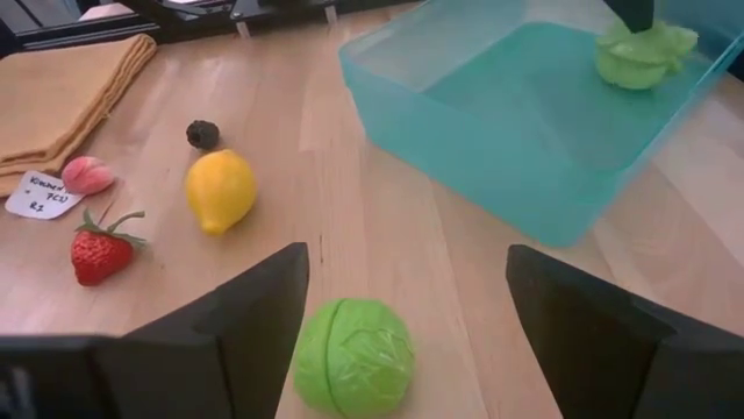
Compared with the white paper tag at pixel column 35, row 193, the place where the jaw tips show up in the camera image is lower.
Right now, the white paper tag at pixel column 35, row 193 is 32.9 centimetres from the gripper tips.
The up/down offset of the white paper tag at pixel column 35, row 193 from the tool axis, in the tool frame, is 3.8 centimetres down.
